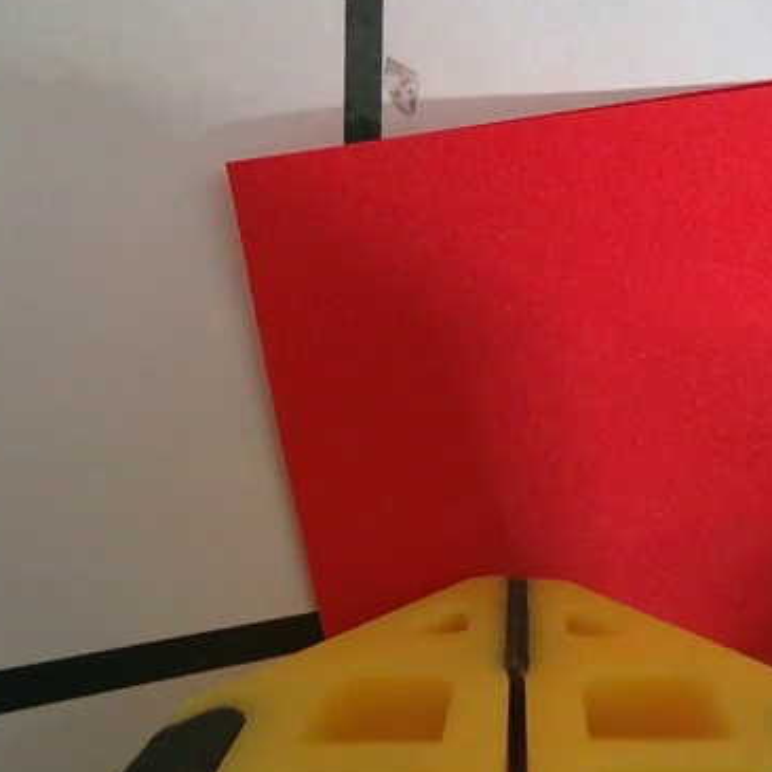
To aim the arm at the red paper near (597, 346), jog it 9 mm to the right and 26 mm up.
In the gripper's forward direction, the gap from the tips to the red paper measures 16 mm.
